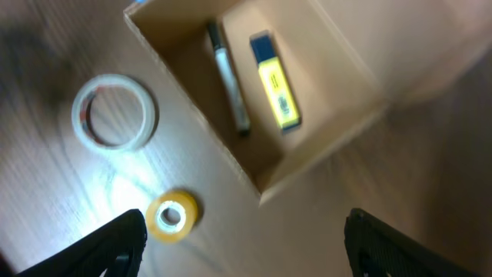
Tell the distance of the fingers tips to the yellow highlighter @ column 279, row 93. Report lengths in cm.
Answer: The gap between the jaw tips and the yellow highlighter @ column 279, row 93 is about 21.7 centimeters.
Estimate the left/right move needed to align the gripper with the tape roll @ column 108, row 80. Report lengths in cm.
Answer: Compared with the fingertips, the tape roll @ column 108, row 80 sits off to the side by 16.1 centimeters left.
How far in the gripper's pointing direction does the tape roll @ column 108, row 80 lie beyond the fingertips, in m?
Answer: Only counting the approach direction, the tape roll @ column 108, row 80 is forward of the fingertip plane by 0.221 meters.
